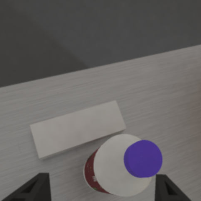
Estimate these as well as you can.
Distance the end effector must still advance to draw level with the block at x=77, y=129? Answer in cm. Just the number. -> 23
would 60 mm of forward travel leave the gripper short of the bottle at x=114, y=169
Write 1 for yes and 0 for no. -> 1
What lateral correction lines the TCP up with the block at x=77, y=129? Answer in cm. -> left 6
